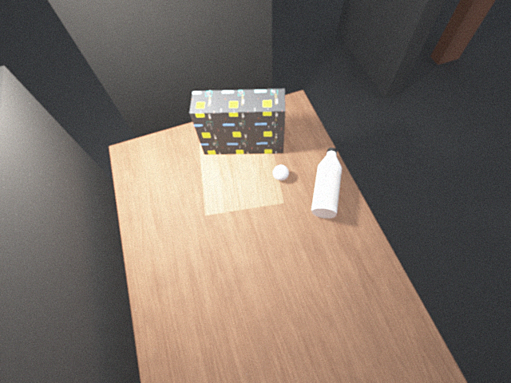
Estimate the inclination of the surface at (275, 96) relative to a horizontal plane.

0°

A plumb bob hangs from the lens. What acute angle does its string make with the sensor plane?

62°

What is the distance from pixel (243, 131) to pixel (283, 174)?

16.9 centimetres

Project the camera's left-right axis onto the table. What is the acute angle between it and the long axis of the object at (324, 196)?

78°

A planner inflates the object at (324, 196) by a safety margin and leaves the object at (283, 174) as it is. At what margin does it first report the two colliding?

8.3 centimetres

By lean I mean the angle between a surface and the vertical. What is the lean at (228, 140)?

0°

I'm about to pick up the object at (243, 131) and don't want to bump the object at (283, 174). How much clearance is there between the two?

6.2 centimetres

